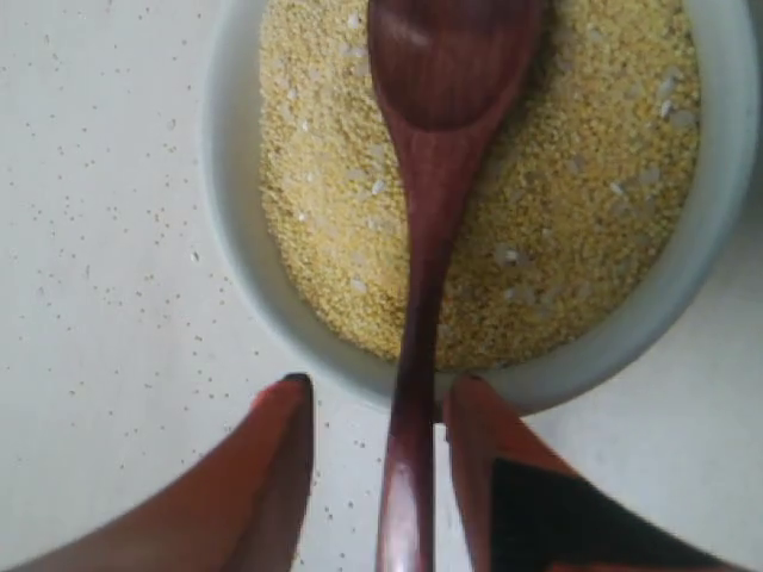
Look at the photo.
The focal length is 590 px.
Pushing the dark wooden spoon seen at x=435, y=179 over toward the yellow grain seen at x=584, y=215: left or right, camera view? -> right
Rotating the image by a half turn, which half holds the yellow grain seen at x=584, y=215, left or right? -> left
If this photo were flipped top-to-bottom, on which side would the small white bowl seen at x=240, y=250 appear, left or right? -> left
